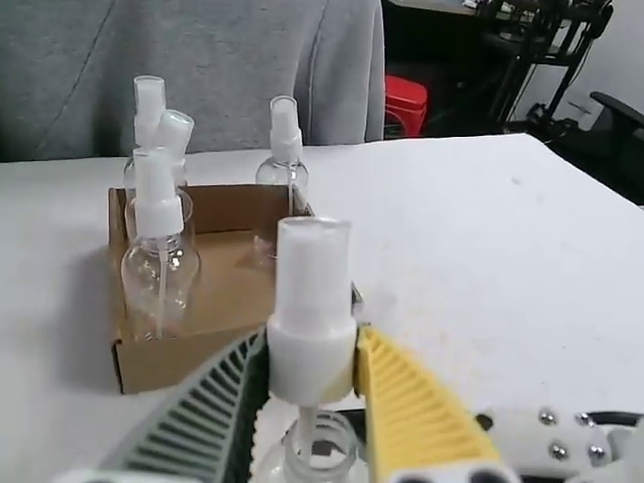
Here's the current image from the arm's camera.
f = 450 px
Checking: how far is the spot at pixel x=384, y=246 from the cardboard box at x=172, y=352? Answer in inches. A rough figure will do. Answer: 9 inches.
how far apart the spot at pixel x=420, y=14 and the spot at pixel x=388, y=225
Answer in inches. A rough figure will do. Answer: 65 inches.
Am I right that the spot at pixel x=420, y=14 is closer to the camera than the cardboard box at x=172, y=352, or not? Return a boolean. Answer: False
depth of the spot at pixel x=215, y=454
Answer in inches. A rough figure will do. Answer: 3 inches.
In three-dimensional space, how far apart are the spot at pixel x=169, y=456 and the spot at pixel x=52, y=227? Answer in inches. A rough figure will do. Answer: 15 inches.
I want to know how far the spot at pixel x=384, y=246 is from the camera. Answer in inches. A rough figure will do. Answer: 17 inches.
At what distance from the camera does the spot at pixel x=52, y=227 appear? Answer in inches. A rough figure will do. Answer: 15 inches.
